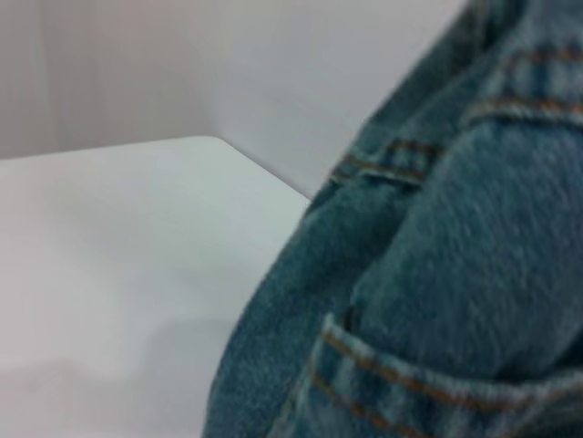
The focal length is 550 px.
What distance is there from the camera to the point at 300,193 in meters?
0.603

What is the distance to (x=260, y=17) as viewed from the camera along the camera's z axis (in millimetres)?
603

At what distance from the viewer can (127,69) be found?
0.879 meters

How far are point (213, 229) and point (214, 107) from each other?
0.274m

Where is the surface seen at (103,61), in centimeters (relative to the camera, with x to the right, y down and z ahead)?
(-32.1, -26.2, 92.0)

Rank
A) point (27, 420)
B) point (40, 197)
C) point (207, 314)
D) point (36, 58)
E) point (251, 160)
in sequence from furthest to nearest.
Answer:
point (36, 58) → point (251, 160) → point (40, 197) → point (207, 314) → point (27, 420)

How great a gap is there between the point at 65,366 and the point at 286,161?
343mm

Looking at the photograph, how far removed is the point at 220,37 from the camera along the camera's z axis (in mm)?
683

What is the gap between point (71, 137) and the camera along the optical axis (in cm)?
106.1

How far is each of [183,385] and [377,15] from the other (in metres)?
0.324

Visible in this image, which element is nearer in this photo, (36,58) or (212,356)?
(212,356)

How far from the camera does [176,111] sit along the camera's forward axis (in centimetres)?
82.3

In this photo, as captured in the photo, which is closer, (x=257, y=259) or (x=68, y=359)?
(x=68, y=359)

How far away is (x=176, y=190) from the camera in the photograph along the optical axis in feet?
1.924

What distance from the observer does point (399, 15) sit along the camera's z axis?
439mm

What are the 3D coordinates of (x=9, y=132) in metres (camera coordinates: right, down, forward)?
(-0.527, -0.160, 1.019)

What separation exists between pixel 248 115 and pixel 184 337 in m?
0.359

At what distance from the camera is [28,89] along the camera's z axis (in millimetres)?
1012

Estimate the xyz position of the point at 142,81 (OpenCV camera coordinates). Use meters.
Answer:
(-0.241, -0.215, 0.861)

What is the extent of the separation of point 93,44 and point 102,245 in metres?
0.575

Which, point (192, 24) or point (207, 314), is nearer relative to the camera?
point (207, 314)

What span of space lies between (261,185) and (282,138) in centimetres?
5.9

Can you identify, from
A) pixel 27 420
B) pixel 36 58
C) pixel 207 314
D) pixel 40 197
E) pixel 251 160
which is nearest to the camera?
pixel 27 420
